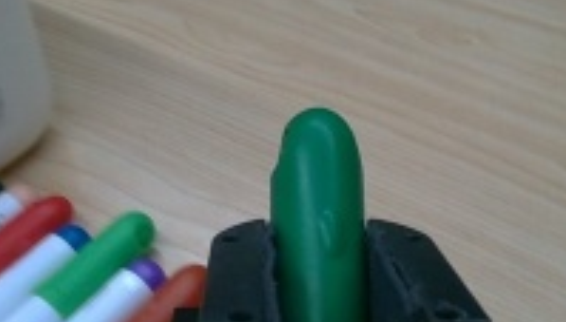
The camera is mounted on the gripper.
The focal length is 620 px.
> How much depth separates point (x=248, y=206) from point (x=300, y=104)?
4.8 cm
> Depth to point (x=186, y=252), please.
22.2 cm
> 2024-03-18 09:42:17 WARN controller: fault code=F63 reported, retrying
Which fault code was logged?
F63
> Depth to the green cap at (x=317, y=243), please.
9.6 cm
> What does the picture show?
A black gripper holds a green object with a rounded tip, with several colourful capped markers lying to the lower left.
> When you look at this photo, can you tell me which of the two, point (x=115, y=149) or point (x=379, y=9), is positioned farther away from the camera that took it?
Point (x=379, y=9)
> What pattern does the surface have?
It has a pale wood grain with fine streaks running across it.
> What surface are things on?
A light wood-grain surface
